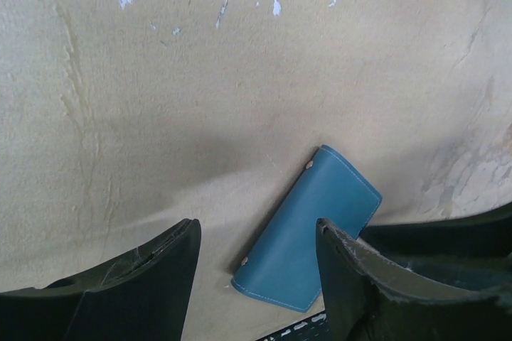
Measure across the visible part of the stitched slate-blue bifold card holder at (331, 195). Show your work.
Real size ≈ 10.4 cm
Edges: (265, 301), (354, 168)
Apparent size = sqrt((354 - 265)^2 + (301 - 168)^2) = 160 px
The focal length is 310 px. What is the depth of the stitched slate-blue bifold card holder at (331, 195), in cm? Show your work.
Depth = focal length * real size / apparent size = 310 * 10.4 / 160 = 20.1 cm
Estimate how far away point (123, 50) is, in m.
0.127
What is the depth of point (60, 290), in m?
0.061
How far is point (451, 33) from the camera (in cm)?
23.1
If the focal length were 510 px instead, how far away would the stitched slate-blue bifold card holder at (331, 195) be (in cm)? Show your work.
Depth = focal length * real size / apparent size = 510 * 10.4 / 160 = 33.1 cm
